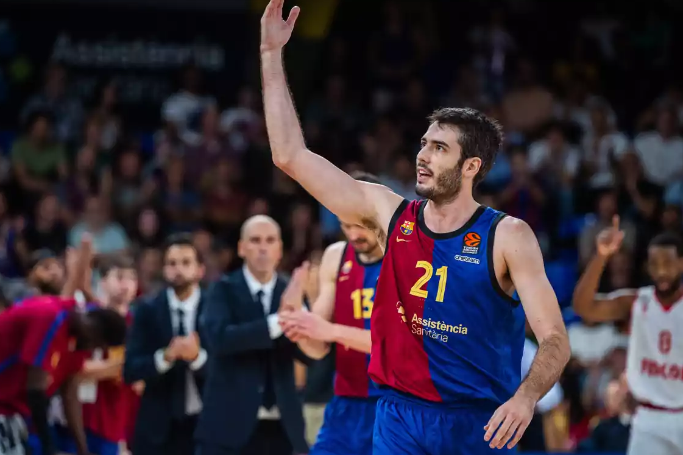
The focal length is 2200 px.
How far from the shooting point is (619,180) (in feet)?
88.7

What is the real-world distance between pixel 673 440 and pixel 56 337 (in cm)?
435

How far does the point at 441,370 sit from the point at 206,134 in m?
18.4

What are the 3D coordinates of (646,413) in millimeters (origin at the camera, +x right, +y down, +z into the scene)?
(2158, 1321, 15583)

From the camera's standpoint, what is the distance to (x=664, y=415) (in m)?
15.4

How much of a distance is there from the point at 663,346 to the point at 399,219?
19.9 ft

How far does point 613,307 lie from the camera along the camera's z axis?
1596 centimetres

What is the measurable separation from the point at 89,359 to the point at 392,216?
856 centimetres

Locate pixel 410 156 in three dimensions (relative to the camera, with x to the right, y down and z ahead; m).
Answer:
(0.89, -0.90, 28.08)

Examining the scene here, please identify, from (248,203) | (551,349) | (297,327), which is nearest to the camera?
(551,349)

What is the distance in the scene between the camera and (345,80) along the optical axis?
3150cm

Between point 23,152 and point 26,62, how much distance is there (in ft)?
11.6

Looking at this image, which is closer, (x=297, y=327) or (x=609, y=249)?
(x=297, y=327)

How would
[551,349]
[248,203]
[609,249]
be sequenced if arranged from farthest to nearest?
[248,203] > [609,249] > [551,349]

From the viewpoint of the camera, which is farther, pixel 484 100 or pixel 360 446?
pixel 484 100

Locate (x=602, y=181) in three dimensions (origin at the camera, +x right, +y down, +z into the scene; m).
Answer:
(3.27, -0.57, 27.55)

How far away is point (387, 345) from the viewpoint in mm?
9907

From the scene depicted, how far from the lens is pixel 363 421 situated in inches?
504

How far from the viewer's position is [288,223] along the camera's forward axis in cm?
2561

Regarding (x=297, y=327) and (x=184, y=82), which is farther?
(x=184, y=82)

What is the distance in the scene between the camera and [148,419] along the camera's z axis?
1508 centimetres

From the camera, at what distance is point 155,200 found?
25558 millimetres

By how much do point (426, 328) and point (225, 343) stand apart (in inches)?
180
